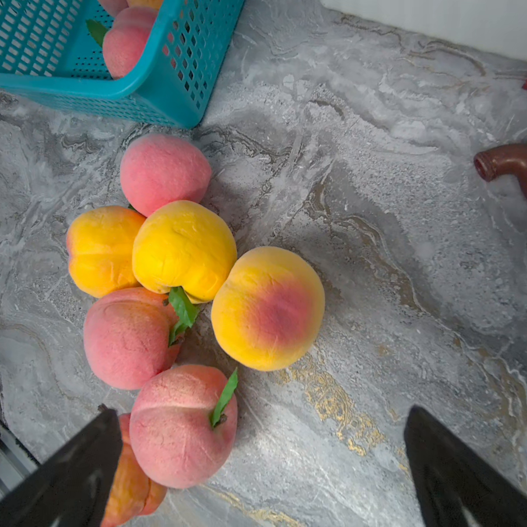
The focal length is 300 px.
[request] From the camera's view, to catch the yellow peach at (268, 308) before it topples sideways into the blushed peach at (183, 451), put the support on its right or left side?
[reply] left
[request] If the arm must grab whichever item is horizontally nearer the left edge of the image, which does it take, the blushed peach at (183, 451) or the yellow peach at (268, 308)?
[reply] the blushed peach
